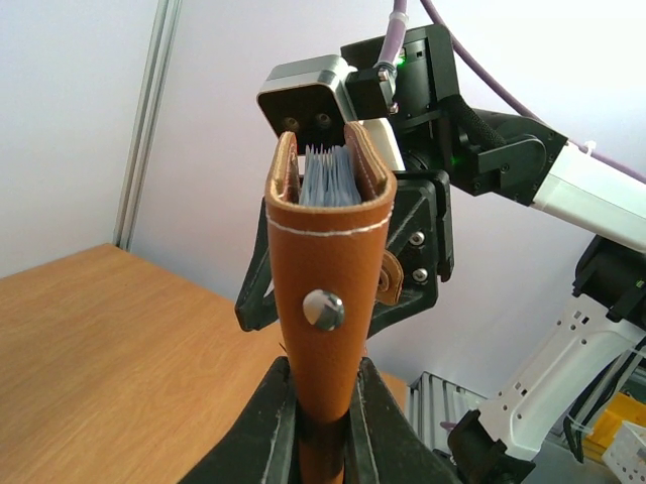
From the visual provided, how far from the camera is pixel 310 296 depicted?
61mm

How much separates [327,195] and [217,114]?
784 mm

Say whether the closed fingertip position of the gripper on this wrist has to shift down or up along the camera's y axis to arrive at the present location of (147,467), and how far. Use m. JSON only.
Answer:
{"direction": "down", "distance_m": 0.225}

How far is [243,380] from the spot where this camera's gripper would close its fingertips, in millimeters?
573

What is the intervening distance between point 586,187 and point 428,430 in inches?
19.79

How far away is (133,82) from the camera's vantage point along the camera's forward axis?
76.1 centimetres

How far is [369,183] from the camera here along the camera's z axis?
0.067m

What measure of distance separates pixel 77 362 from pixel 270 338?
1.048 ft

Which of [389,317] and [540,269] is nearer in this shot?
[389,317]

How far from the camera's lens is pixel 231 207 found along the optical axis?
0.828 meters

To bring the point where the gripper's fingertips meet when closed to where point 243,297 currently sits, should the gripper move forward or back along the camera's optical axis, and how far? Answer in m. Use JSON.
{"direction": "forward", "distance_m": 0.085}

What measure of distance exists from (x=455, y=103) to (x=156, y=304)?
2.106 ft

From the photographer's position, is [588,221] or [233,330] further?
[233,330]

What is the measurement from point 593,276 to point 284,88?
0.409 meters

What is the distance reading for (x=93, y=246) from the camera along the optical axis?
0.835 m

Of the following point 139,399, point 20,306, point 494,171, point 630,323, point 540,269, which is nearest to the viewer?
point 494,171

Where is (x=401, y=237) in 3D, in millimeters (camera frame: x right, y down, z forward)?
(37, -1, 180)

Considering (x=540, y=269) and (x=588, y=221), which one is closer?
(x=588, y=221)

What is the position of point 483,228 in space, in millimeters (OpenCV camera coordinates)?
(301, -20, 723)

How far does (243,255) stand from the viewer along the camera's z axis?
2.782 ft

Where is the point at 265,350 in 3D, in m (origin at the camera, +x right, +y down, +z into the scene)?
(-0.097, 0.202, 0.714)

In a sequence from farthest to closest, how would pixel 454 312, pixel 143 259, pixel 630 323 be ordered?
1. pixel 143 259
2. pixel 454 312
3. pixel 630 323

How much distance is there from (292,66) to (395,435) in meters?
0.182

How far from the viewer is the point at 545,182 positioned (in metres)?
0.302

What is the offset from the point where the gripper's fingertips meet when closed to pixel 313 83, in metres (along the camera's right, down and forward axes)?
(-0.004, -0.105, 0.086)

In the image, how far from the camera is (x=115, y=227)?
2.899 ft

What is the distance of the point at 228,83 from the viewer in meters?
0.767
